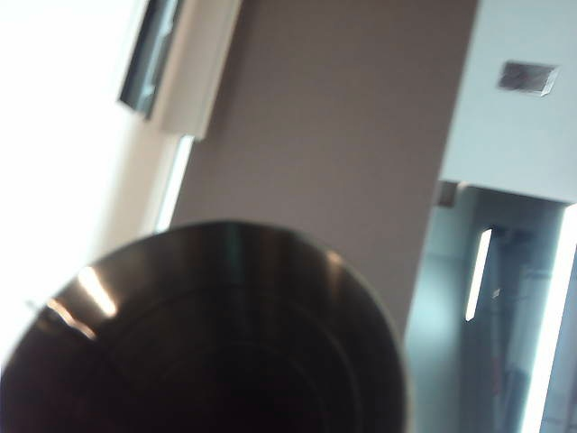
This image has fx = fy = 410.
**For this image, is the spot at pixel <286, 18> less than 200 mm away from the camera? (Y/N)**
N.

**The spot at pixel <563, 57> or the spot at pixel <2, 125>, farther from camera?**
spot at pixel <563, 57>

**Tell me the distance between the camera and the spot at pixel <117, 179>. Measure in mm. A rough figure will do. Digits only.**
451

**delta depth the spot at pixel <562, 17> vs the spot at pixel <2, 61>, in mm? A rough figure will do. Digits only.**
1257

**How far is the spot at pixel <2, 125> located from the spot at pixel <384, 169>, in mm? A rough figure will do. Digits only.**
375

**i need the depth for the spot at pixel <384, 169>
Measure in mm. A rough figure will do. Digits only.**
490

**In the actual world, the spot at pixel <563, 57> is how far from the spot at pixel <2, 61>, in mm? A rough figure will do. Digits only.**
1822

